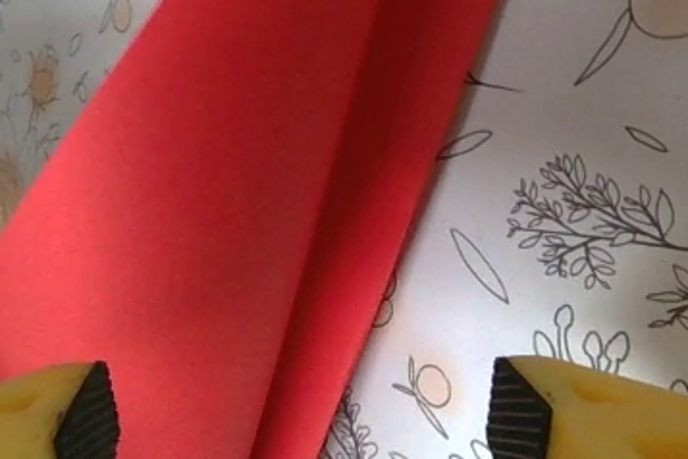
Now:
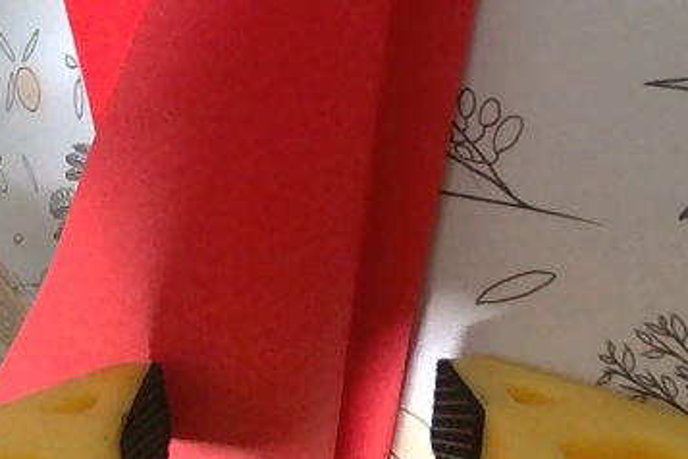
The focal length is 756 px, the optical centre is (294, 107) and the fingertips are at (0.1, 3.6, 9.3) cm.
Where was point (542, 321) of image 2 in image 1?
[479, 167]
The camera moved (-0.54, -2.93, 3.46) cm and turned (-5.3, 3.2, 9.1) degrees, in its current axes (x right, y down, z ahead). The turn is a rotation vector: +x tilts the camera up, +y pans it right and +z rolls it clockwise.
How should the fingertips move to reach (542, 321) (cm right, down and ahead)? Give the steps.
In image 1: (479, 167)
Lens distortion: small
With the camera's turn undone = (479, 167) rotated by (5.3, -3.2, -9.1) degrees = (436, 71)
Disparity in y = 71 - 321 = -250 px
Pixels from centre = 71 - 107 = -36 px
Depth = (focal length * move down - pixels from centre * move ahead) / disparity = (756 * (-2.93) - (-36) * 3.46) / (-250) = (-2215.08 - (-124.56)) / (-250) = -2090.52 / (-250) = 8.4 cm
Right of the camera = (x - centre x) * depth / focal length = (542 - 294) * 8.4 / 756 = 2.8 cm
Down from the camera = (y - centre y) * depth / focal length = (321 - 107) * 8.4 / 756 = 2.4 cm
From the fingertips = (right, down, depth) - fingertips = (2.8, 2.4, 8.4) - (0.1, 3.6, 9.3) = (2.7, -1.2, -0.9) cm
Would closing now pinch that exact spot? maybe
